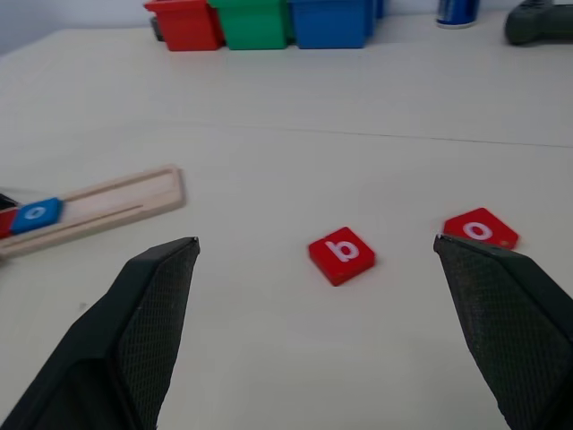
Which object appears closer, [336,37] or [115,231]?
[115,231]

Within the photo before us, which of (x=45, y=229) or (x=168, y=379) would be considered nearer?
(x=168, y=379)

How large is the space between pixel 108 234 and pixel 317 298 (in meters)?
0.17

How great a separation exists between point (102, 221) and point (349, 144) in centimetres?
21.2

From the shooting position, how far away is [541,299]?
0.210ft

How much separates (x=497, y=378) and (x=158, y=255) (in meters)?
0.08

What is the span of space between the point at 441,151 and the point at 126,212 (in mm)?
257

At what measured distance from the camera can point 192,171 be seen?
0.31 m

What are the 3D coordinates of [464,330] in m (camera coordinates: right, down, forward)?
(0.046, 0.029, 0.089)

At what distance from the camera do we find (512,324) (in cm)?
6.9

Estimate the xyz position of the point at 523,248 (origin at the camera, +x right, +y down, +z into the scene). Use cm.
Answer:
(14.4, 2.0, 20.9)

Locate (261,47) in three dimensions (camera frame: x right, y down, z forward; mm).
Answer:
(-30, -256, 536)

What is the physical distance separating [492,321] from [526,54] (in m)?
0.47

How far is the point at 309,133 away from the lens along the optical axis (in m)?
0.34

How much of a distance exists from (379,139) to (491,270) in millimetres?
254

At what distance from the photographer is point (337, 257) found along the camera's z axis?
0.692ft

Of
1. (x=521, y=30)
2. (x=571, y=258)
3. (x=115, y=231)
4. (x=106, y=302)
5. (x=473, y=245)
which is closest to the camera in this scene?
(x=106, y=302)

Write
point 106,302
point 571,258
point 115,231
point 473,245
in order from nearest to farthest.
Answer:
point 106,302, point 473,245, point 571,258, point 115,231

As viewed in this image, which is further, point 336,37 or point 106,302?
point 336,37

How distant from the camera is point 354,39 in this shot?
487mm

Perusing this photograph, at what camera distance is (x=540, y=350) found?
0.203 ft

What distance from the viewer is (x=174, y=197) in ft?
0.91

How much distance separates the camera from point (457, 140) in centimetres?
30.0
